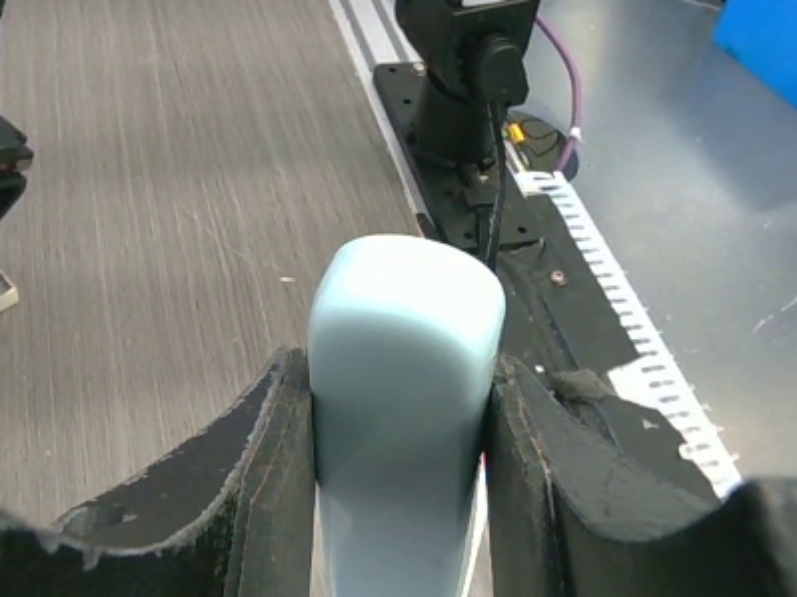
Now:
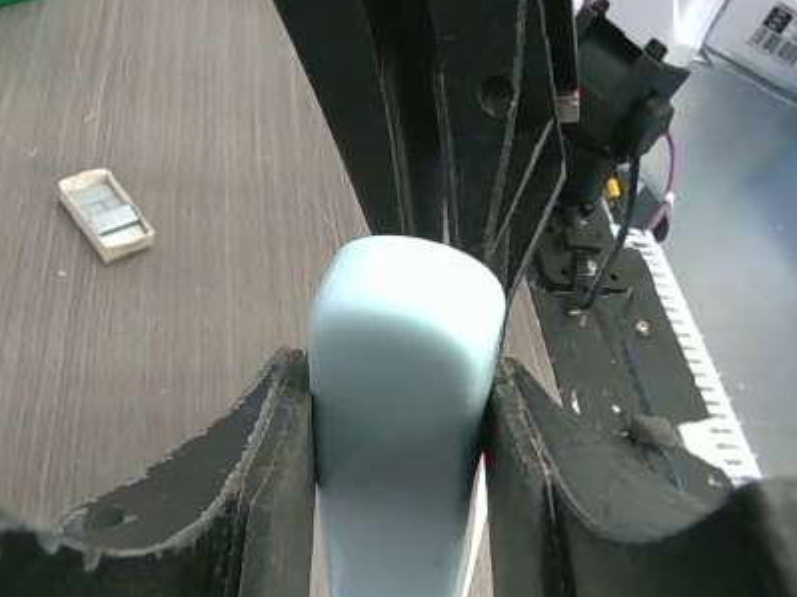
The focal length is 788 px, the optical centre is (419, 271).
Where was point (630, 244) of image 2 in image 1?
[537, 190]
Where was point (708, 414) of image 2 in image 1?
[637, 354]
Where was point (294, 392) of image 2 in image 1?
on the gripper
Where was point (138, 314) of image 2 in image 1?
[14, 376]
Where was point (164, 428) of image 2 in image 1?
[54, 491]
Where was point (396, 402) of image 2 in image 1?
moved
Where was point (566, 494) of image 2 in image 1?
on the gripper
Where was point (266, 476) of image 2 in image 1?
on the gripper
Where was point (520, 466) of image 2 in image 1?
on the gripper
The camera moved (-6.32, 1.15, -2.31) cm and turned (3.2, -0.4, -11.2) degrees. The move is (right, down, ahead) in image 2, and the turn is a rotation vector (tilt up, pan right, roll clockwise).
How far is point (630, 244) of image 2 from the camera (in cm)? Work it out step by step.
In image 1: (537, 190)
Lens distortion: small
Without the rotation = (537, 190) rotated by (-3.2, 0.4, 11.2) degrees = (551, 259)
Disparity in x = 551 - 630 = -79 px
Pixels from centre = 551 - 419 = 132 px
Depth = (focal length * move right - pixels from centre * move ahead) / disparity = (788 * (-6.32) - 132 * (-2.31)) / (-79) = (-4980.16 - (-304.92)) / (-79) = -4675.24 / (-79) = 59.2 cm
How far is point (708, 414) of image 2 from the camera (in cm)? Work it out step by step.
In image 1: (637, 354)
Lens distortion: small
Without the rotation = (637, 354) rotated by (-3.2, 0.4, 11.2) degrees = (620, 441)
Disparity in x = 620 - 708 = -88 px
Pixels from centre = 620 - 419 = 201 px
Depth = (focal length * move right - pixels from centre * move ahead) / disparity = (788 * (-6.32) - 201 * (-2.31)) / (-88) = (-4980.16 - (-464.31)) / (-88) = -4515.85 / (-88) = 51.3 cm
